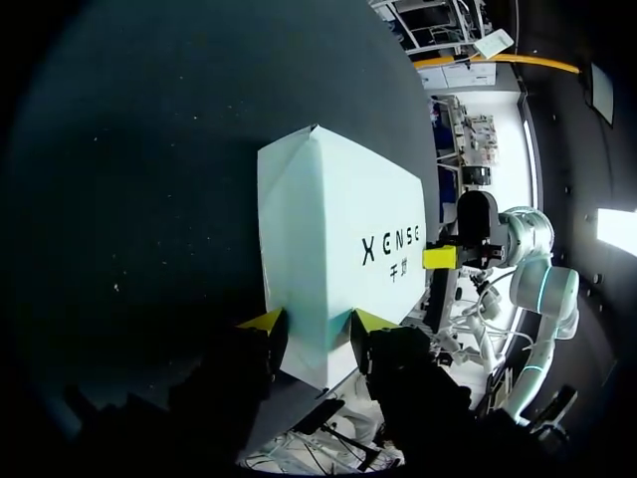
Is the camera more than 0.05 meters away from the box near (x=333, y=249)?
yes
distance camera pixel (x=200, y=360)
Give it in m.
~0.083 meters
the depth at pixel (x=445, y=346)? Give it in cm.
~140.0 centimeters
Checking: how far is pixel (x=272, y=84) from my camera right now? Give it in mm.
~108 millimeters
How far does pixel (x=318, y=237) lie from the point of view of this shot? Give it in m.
~0.094 meters
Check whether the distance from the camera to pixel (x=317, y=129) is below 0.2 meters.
yes
